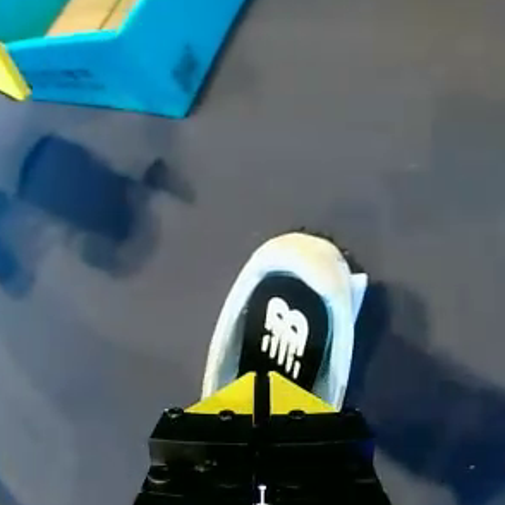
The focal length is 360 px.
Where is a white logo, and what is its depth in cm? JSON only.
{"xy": [285, 325], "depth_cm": 23.2}
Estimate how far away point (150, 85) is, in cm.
30.4
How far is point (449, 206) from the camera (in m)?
0.290
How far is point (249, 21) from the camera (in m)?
0.371
